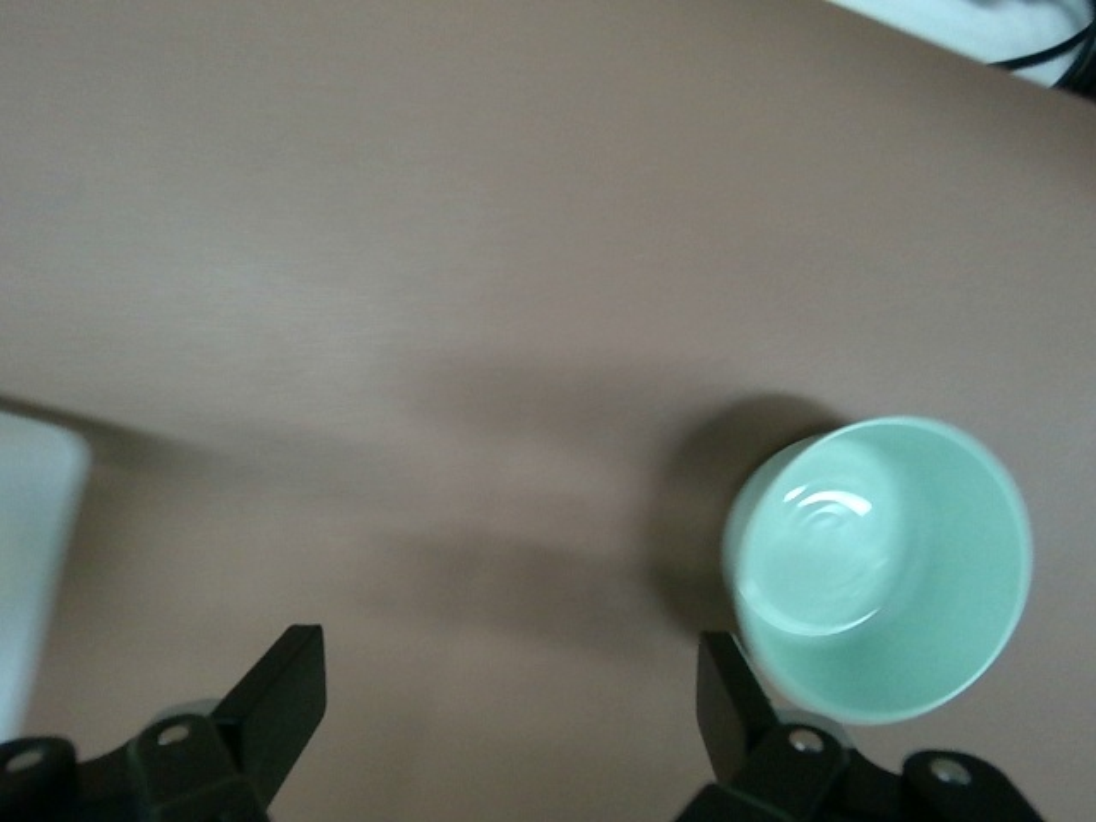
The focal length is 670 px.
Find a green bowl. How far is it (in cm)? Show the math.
Pixel: (877, 540)
Endpoints: (739, 616), (1026, 524)
Size in the image = √((1026 - 739)² + (616 - 524)²) = 301 px
Real size ≈ 12.2 cm
Distance from the camera = focal length · real size / size in the image = 670 · 12.2 / 301 = 27.2 cm
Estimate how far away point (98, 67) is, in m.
0.25
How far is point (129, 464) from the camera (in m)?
0.26
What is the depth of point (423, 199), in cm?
26.9
